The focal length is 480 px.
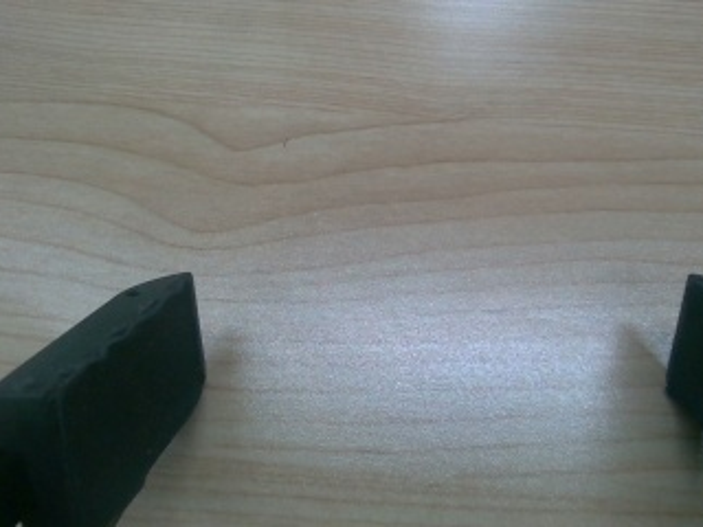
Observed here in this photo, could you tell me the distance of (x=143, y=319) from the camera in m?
0.071

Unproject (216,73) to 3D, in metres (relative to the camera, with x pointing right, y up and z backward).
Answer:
(-0.038, 0.054, -0.138)

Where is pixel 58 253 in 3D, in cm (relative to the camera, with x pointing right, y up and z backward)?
(-6.7, 0.2, -11.6)

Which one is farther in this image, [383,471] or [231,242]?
[231,242]

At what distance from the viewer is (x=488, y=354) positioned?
3.80 inches

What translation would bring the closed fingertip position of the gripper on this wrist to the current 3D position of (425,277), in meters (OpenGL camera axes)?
(-0.002, 0.003, 0.006)

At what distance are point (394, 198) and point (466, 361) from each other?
0.042 metres

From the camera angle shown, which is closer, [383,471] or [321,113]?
[383,471]

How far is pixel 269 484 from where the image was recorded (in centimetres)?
8.9

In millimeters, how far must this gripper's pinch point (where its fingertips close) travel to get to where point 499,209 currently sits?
26

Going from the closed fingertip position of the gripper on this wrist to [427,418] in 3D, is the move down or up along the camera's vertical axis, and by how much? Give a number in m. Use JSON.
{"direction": "down", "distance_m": 0.024}

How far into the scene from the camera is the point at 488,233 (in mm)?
109

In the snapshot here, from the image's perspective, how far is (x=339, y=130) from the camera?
0.126 m

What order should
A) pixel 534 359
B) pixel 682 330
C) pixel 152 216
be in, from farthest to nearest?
pixel 152 216 > pixel 534 359 > pixel 682 330

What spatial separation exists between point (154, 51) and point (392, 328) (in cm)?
10.9

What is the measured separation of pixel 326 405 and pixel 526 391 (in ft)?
0.130

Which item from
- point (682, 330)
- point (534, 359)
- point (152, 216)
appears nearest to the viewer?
point (682, 330)

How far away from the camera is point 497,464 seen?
0.087m

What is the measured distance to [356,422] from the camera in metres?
0.093

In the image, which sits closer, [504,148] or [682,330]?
[682,330]

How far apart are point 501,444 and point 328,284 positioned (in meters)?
0.048

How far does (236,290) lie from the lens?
0.108 m

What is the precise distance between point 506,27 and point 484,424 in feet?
0.377

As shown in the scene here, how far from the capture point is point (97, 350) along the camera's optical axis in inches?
2.52

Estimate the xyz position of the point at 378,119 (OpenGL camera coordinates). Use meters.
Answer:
(0.008, 0.038, -0.126)

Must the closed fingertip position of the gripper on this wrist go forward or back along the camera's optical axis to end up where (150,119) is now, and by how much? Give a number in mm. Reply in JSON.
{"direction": "forward", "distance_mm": 21}
